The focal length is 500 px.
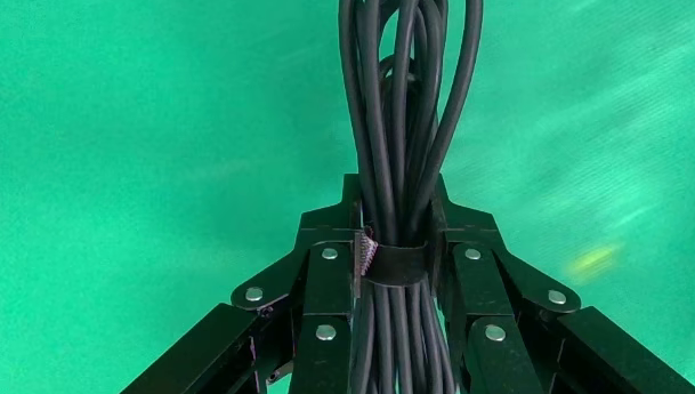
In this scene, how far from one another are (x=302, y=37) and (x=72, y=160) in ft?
0.403

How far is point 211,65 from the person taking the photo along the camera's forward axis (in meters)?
0.207

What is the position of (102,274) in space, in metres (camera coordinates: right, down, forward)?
(-0.118, 0.037, 0.244)

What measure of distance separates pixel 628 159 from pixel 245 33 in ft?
0.519

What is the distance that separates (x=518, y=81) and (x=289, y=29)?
0.091m

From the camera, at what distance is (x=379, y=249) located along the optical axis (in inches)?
5.68

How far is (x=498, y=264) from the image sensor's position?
0.122 m

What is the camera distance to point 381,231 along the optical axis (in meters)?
0.146

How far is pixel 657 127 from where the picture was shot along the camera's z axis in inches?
7.08

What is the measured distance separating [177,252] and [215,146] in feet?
0.182

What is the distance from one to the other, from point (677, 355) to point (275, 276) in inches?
7.32

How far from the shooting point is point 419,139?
5.65 inches

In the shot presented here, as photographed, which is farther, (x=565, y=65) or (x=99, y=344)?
(x=99, y=344)

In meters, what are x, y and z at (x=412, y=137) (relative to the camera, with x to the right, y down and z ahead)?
(0.019, -0.017, 0.144)

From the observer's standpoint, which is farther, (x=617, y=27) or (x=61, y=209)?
(x=61, y=209)

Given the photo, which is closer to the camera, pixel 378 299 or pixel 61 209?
pixel 378 299

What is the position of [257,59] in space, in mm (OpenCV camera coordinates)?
(-37, -56, 202)

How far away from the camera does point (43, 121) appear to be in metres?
0.226

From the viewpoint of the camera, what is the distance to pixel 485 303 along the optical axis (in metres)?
0.103

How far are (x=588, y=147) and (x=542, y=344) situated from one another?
0.354 ft

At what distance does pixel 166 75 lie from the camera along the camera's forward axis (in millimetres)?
212
